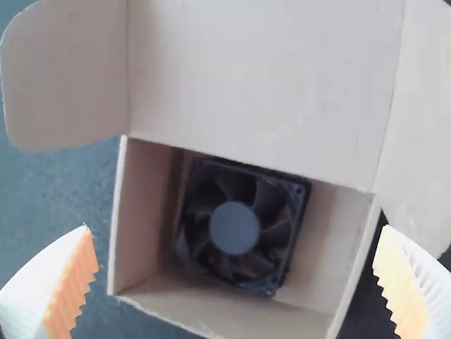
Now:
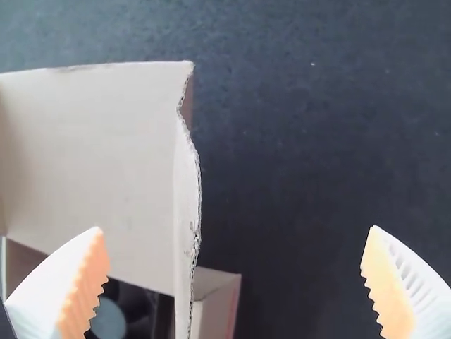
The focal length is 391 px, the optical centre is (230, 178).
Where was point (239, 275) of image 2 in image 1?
hidden
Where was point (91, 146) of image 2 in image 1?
[281, 30]
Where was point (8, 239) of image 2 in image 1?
[129, 138]
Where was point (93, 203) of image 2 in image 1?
[276, 89]
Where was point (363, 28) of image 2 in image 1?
out of view
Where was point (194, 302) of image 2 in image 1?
[377, 195]
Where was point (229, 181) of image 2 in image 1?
hidden
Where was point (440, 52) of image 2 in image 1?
out of view
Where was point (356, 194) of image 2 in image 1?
out of view
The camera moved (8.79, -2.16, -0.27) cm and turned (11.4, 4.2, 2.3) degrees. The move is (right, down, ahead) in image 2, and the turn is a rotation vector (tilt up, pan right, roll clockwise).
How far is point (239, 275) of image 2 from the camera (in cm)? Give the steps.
Same point in image 1: hidden, so can't triangulate
Depth by eye: about 28.8 cm
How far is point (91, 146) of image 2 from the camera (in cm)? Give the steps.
Same point in image 1: (281, 30)
Lens distortion: too large to triangulate
Depth by eye: about 20.6 cm
